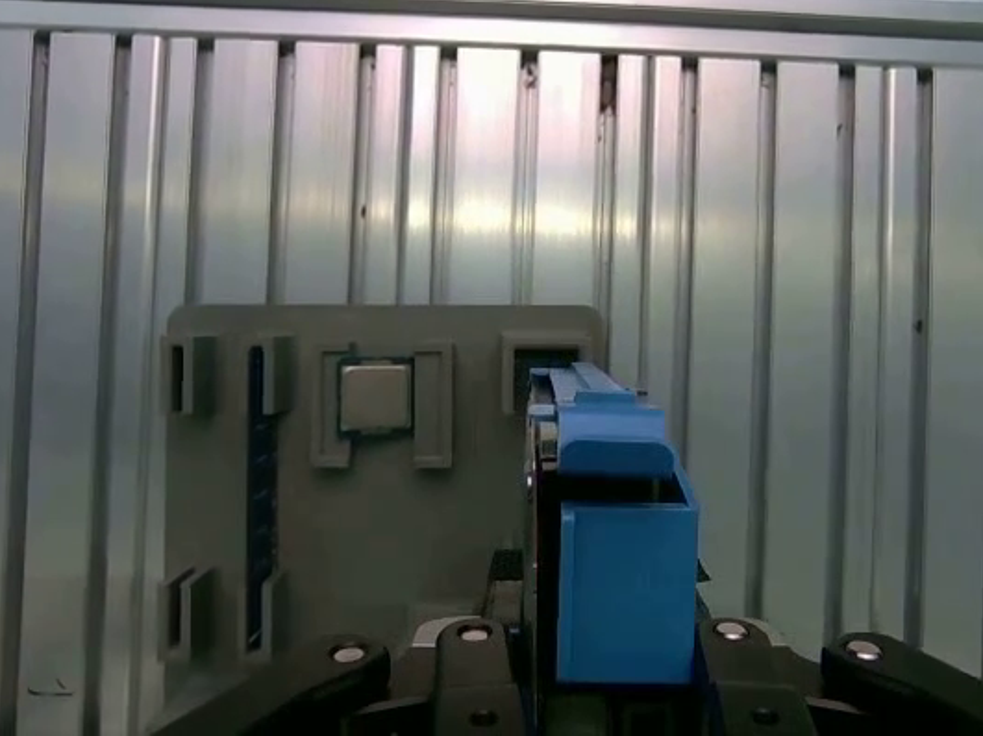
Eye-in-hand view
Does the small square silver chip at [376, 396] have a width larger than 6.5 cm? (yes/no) No
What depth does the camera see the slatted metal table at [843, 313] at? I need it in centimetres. 36.8
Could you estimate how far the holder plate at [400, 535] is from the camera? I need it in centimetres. 34.7
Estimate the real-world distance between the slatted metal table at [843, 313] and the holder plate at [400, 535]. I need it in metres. 0.243
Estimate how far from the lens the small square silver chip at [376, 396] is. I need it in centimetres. 34.0
